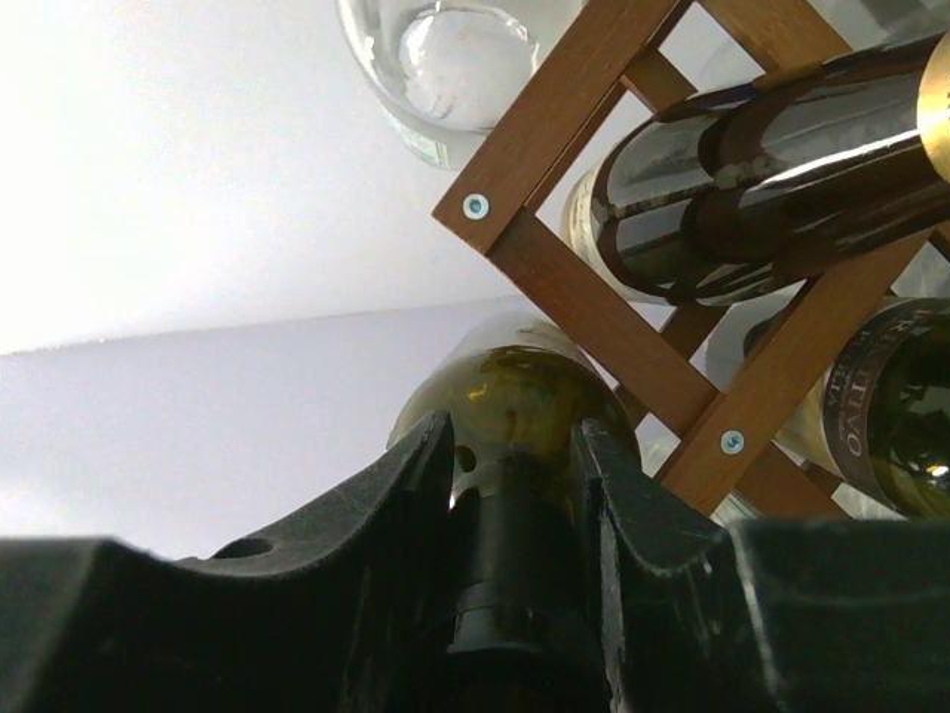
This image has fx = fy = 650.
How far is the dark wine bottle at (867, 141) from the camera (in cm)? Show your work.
True size ≈ 3.8 cm
Opposite edges: (842, 56), (896, 240)
Size in the image = √((896 - 842)² + (240 - 56)²) = 192 px
Distance from the camera = focal length × true size / size in the image = 650 × 3.8 / 192 = 12.9 cm
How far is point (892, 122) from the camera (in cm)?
10.7
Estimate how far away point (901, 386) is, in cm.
18.4
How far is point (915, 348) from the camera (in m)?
0.186
